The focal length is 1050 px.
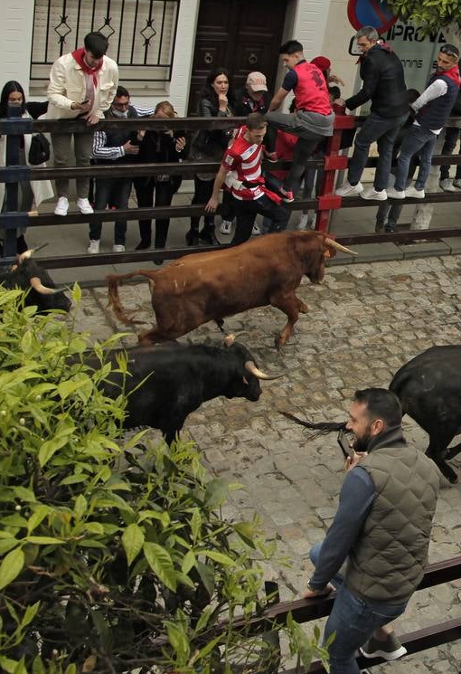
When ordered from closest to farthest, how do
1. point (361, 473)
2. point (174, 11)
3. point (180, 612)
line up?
point (180, 612)
point (361, 473)
point (174, 11)

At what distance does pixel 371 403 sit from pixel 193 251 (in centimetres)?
521

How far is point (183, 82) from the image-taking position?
42.2 feet

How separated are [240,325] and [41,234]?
2.45 m

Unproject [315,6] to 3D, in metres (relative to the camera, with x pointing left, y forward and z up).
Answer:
(-1.07, 13.20, 4.16)

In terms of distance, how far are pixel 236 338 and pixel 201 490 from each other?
250 inches

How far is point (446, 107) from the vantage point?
416 inches

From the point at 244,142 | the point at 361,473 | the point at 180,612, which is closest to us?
the point at 180,612

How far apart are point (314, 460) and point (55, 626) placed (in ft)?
17.3

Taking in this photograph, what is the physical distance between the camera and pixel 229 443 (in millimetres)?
8296

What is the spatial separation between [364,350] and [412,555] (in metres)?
4.81

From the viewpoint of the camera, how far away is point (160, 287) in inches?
337

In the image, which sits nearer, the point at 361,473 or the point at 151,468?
the point at 151,468

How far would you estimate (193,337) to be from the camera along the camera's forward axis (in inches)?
376

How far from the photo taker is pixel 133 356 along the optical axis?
7196mm

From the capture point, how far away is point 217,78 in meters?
10.6

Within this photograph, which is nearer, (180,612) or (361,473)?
(180,612)

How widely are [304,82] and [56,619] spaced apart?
7765 mm

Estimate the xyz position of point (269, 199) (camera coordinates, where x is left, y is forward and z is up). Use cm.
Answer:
(-38, 1003, 131)

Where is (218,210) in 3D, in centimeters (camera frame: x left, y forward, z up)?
(12, 1030, 124)

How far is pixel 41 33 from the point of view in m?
11.9

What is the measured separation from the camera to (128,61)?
12606 millimetres
